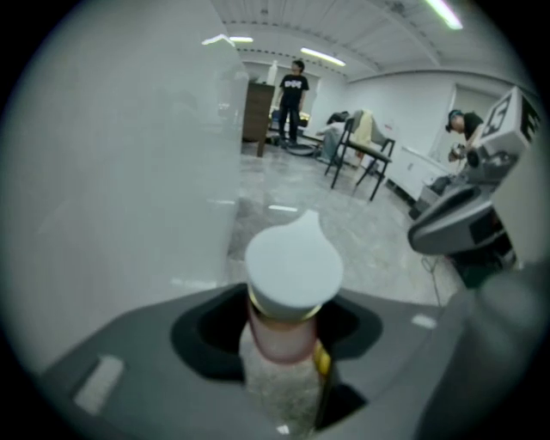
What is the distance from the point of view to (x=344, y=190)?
3.710 feet

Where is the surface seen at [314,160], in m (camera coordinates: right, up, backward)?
(0.559, 0.896, -1.776)

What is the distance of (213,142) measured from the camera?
0.194 meters

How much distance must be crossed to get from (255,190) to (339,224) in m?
0.553

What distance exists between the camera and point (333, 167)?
172.2 centimetres

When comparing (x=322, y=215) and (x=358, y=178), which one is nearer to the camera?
(x=322, y=215)

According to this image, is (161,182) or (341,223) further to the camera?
(341,223)

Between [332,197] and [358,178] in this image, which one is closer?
[332,197]

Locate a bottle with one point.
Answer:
[288, 331]

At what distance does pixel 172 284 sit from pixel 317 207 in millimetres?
795

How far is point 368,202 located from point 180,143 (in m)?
1.379

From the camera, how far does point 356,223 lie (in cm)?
75.2

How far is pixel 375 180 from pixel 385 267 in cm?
215.2

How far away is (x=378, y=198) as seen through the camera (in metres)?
1.258

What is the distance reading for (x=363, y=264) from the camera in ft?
1.706

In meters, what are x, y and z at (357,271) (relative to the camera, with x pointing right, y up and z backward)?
(0.347, -0.220, -0.484)

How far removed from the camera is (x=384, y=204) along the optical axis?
1.155m

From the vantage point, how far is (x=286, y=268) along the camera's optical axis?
55 millimetres
